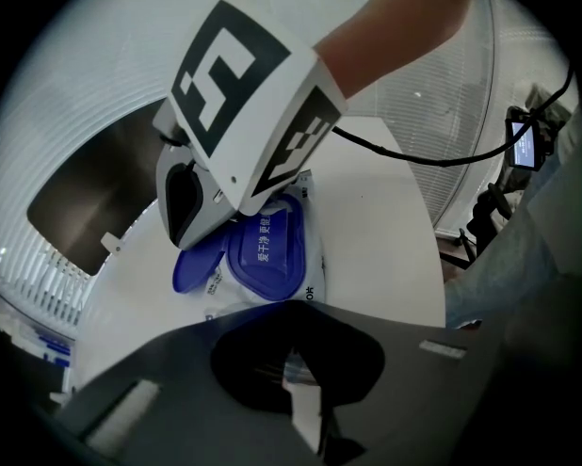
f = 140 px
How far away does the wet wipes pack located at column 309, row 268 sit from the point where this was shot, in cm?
approximately 12.1 centimeters
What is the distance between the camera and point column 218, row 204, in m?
approximately 0.108 meters
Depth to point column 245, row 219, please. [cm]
approximately 13.9 centimeters
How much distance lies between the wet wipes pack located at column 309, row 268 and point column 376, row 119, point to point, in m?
approximately 0.622 meters
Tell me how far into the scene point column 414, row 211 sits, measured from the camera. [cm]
approximately 14.1 centimeters
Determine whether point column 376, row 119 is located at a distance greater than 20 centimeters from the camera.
yes
